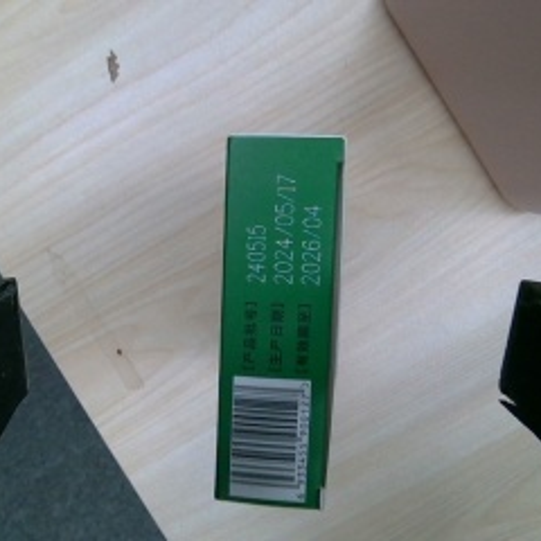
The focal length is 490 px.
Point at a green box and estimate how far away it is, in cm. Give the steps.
Location: (282, 174)
Endpoints: (272, 504), (286, 137)
Span in pixels = √((286 - 272)² + (504 - 137)²) = 367 px
Actual span ≈ 9.1 cm
Distance from the camera = focal length · actual span / span in pixels = 490 · 9.1 / 367 = 12.1 cm
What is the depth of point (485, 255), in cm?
25.3
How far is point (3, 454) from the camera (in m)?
0.957
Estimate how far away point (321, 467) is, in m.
0.121
